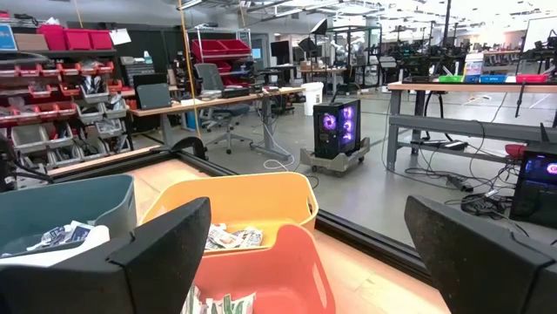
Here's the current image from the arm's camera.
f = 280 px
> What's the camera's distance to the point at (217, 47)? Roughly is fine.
Relative to the camera, the point at (217, 47) sits at a depth of 3.2 meters.
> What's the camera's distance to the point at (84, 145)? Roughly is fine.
Looking through the camera, the point at (84, 145) is about 2.1 meters away.
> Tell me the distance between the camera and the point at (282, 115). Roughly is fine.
By my estimate, the point at (282, 115) is 4.5 meters from the camera.
